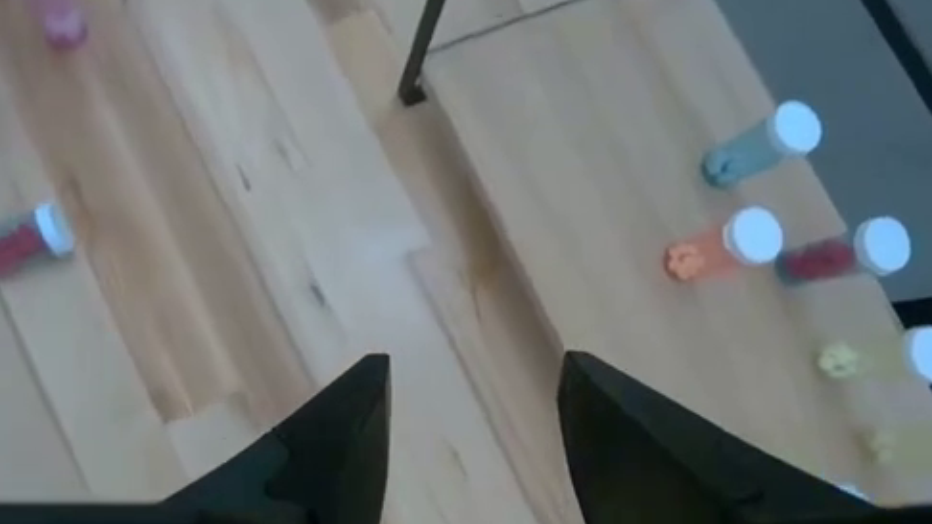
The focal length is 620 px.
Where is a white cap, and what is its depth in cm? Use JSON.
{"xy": [881, 238], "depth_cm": 29.9}
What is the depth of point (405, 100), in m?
0.375
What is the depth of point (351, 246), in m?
0.359
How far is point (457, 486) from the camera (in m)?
0.344
